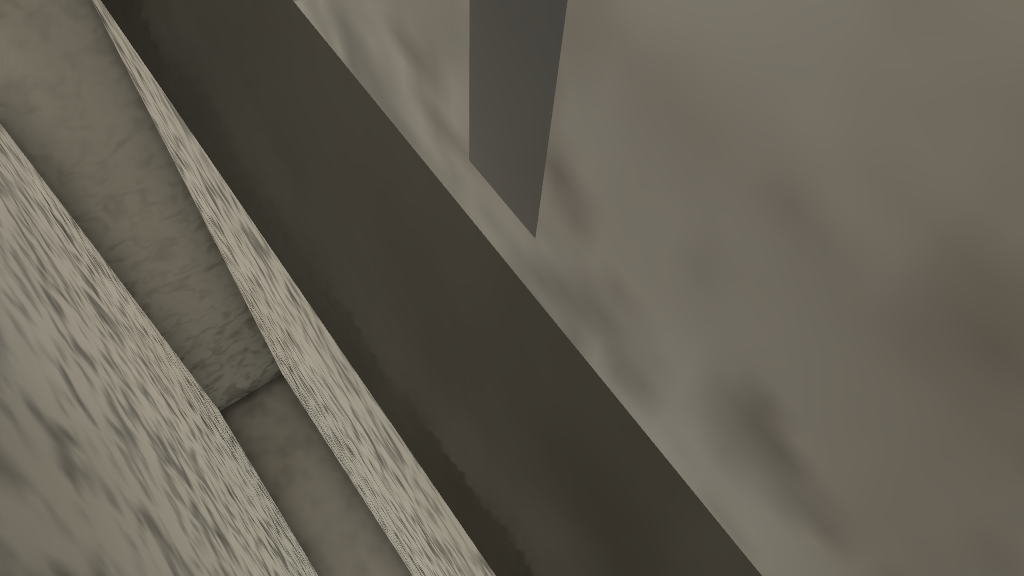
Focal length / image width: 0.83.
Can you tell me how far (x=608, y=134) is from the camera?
0.120 m

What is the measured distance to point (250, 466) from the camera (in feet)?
4.448

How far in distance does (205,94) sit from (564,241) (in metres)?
0.351

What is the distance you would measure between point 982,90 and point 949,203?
0.039ft

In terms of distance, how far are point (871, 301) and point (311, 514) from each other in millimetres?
1393

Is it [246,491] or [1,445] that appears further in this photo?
[246,491]

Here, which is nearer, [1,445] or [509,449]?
[1,445]

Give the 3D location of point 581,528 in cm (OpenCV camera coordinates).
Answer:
(2.1, 7.1, 25.4)

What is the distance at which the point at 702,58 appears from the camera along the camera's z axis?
0.094 meters

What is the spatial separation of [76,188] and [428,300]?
76.2cm

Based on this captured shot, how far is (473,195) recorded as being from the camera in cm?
18.1

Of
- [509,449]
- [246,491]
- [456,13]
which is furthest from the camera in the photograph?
[246,491]

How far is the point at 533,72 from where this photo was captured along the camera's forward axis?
0.424ft

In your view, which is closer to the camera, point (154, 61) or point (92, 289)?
point (154, 61)

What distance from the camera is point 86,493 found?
28.5cm

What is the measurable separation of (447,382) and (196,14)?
0.181 metres

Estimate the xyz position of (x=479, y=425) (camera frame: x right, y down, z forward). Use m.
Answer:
(-0.011, 0.048, 0.301)

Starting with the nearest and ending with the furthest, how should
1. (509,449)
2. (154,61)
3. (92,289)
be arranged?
(509,449) → (154,61) → (92,289)

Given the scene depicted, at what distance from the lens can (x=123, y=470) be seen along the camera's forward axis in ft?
1.206

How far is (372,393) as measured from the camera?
0.520m

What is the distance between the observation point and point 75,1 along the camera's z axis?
2.395 ft

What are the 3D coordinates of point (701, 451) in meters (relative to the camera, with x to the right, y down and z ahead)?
(0.033, 0.029, 0.151)

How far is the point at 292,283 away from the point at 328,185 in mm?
286
